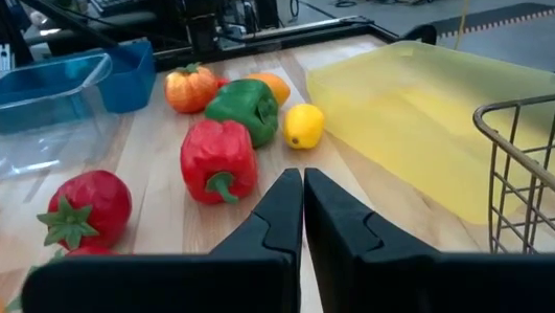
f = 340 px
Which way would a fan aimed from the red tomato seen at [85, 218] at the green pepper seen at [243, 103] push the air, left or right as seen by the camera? Right.
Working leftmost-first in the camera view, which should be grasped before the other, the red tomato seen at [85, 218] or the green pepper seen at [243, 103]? The red tomato.
